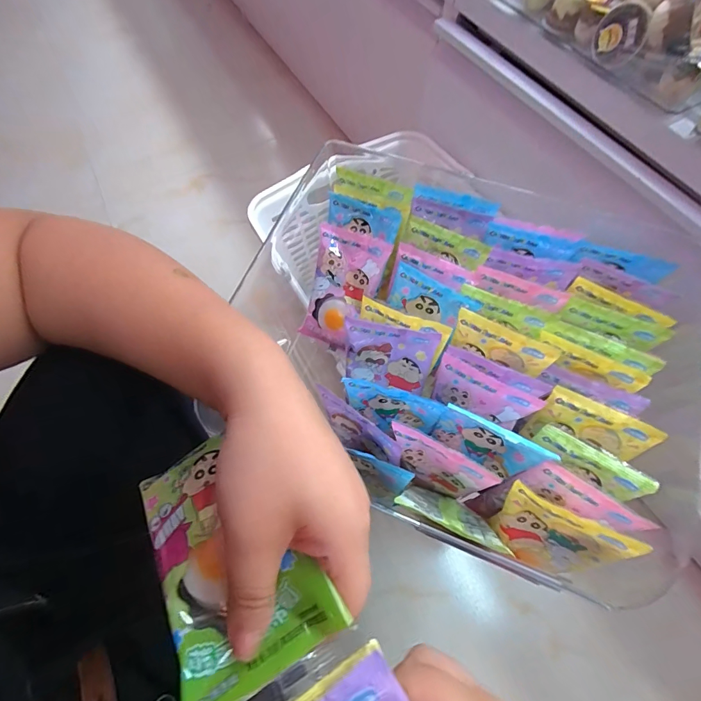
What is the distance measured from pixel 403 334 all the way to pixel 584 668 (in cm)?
52.5

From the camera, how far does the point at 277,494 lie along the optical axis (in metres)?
0.147

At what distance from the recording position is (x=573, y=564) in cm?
27.3

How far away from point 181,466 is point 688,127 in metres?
0.483

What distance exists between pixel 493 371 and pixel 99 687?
1.179ft

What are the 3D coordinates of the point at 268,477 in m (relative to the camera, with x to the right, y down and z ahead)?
(-0.033, 0.050, 0.150)

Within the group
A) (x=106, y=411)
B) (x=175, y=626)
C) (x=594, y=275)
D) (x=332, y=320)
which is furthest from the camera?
(x=332, y=320)

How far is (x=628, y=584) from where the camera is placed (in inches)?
20.66

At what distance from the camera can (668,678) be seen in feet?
1.551

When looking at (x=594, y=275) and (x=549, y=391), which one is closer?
(x=549, y=391)

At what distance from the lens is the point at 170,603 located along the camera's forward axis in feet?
0.537

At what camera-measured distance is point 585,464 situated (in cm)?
27.4

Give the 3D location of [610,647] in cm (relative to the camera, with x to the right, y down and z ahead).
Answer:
(33.6, 38.4, 48.7)

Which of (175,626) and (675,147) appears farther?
(675,147)

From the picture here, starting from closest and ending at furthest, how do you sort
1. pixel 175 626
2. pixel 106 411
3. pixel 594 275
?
1. pixel 175 626
2. pixel 106 411
3. pixel 594 275

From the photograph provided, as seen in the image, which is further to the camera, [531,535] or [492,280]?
[492,280]

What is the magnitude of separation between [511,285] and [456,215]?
0.085 m

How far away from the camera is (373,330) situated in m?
0.314

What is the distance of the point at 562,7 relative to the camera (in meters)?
0.370

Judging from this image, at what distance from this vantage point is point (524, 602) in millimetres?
519

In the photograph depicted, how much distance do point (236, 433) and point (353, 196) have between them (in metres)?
0.281

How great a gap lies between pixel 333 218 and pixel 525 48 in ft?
1.030

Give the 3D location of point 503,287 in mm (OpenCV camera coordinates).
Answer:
(132, -55, 326)
